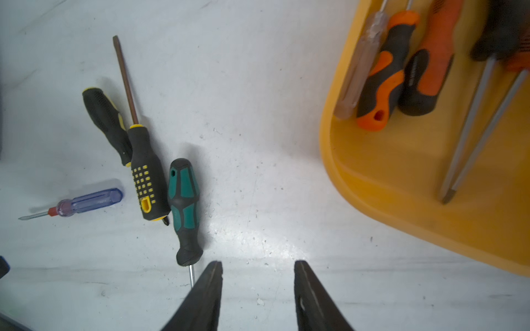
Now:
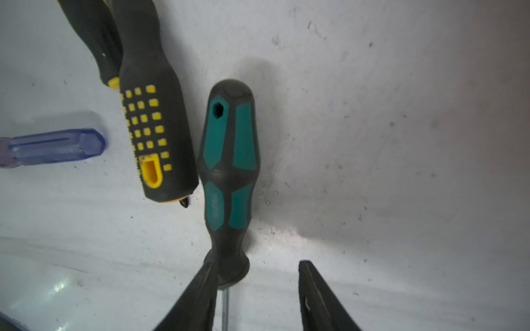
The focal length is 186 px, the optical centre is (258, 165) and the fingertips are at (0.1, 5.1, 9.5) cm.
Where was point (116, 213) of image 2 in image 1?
[128, 237]
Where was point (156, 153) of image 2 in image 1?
[148, 195]
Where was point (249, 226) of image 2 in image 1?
[199, 229]
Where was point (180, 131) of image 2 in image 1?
[159, 183]
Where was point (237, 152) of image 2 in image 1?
[182, 189]
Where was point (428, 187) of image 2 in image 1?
[281, 194]
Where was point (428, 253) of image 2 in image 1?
[293, 231]
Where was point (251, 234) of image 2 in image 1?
[204, 236]
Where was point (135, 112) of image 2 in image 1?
[138, 178]
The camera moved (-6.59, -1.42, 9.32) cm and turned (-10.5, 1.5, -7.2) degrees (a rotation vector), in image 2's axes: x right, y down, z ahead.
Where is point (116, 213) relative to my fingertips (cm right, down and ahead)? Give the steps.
Match in image 1: (128, 237)
Lens distortion: small, but non-square pixels can throw off triangulation
Depth: about 13.4 cm
Right of the camera: about -10.3 cm
Down from the camera: about 3.2 cm
Offset = (right, down, depth) - fingertips = (-10.3, 3.2, 13.4) - (0.1, 5.1, 9.5) = (-10.4, -1.9, 3.9) cm
Would closing now pinch that exact spot? no
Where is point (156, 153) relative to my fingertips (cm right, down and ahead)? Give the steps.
Match in image 1: (148, 195)
Lens distortion: small, but non-square pixels can throw off triangulation
Depth: about 8.6 cm
Right of the camera = (x - centre x) * depth / focal length = (156 - 258) * 8.6 / 186 = -4.7 cm
Down from the camera = (y - centre y) * depth / focal length = (153 - 165) * 8.6 / 186 = -0.6 cm
Offset = (right, down, depth) - fingertips = (-4.7, -0.6, 8.6) - (0.1, 5.1, 9.5) = (-4.8, -5.7, -0.9) cm
Would closing now pinch that exact spot? no
